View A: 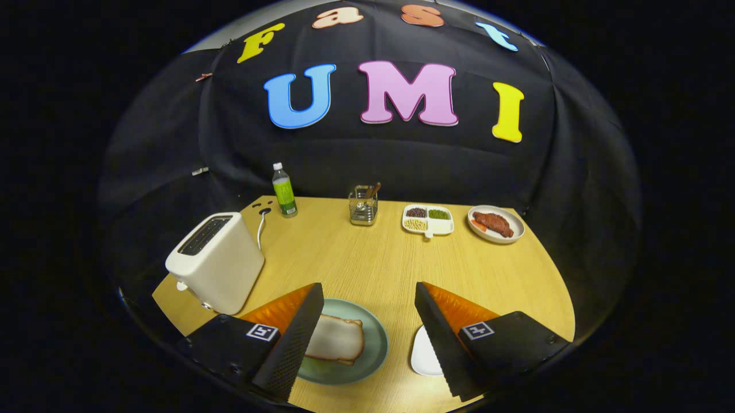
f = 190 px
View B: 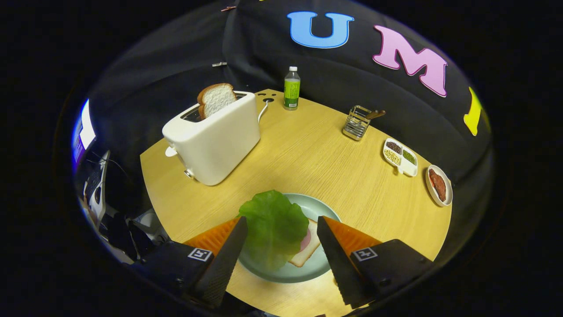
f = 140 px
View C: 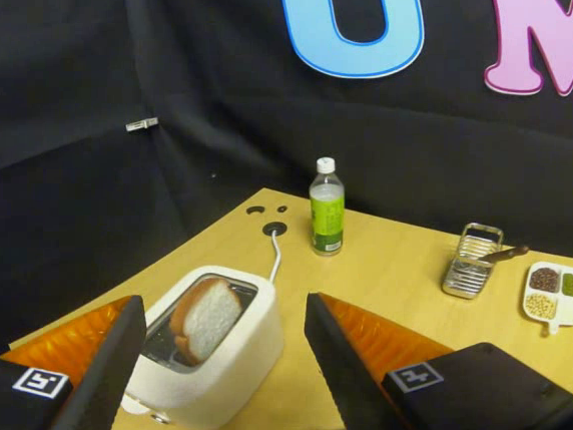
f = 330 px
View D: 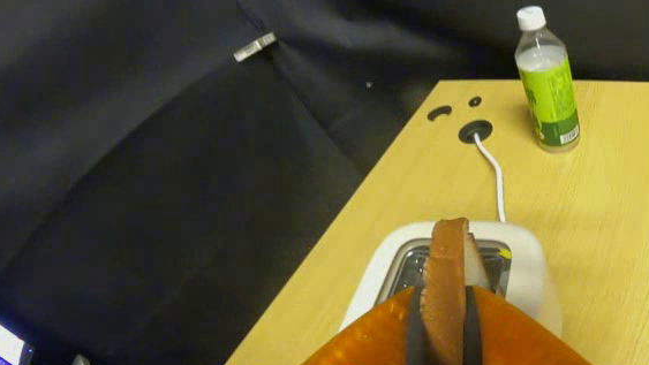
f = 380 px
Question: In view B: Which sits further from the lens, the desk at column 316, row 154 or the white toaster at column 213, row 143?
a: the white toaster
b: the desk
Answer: b

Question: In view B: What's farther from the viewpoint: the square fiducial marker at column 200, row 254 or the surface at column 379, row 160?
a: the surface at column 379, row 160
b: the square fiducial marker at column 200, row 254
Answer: a

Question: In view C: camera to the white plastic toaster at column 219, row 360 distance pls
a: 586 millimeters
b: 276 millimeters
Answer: b

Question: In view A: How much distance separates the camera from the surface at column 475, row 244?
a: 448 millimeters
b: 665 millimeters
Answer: a

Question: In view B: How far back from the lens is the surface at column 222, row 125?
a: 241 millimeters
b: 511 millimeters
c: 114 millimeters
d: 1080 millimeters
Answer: a

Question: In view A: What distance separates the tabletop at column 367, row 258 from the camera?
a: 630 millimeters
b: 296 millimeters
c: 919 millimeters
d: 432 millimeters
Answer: d

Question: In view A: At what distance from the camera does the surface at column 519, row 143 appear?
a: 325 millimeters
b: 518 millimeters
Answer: b

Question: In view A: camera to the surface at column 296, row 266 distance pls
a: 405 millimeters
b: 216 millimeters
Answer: a

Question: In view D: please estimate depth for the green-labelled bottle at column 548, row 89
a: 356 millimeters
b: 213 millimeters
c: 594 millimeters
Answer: a

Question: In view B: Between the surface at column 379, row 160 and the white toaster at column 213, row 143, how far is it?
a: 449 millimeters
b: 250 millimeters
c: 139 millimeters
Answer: a

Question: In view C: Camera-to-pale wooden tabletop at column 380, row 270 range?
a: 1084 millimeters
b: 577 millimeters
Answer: b

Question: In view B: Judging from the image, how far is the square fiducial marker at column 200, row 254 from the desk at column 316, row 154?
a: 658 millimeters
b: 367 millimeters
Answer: b

